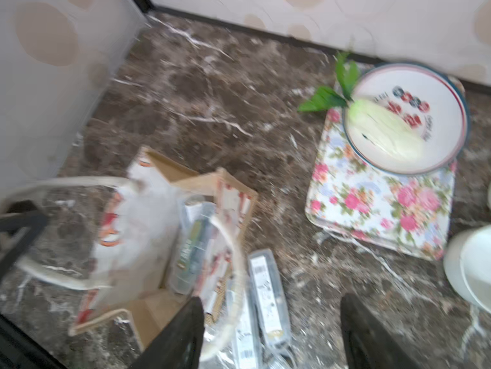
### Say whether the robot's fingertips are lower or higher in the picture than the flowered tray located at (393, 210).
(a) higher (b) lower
b

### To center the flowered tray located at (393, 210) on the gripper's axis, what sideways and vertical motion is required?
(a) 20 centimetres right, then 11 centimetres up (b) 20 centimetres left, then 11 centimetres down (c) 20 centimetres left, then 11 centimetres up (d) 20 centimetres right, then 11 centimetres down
d

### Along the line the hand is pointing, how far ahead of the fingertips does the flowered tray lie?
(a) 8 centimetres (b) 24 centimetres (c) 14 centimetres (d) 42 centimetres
b

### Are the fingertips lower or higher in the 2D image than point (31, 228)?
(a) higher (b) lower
b

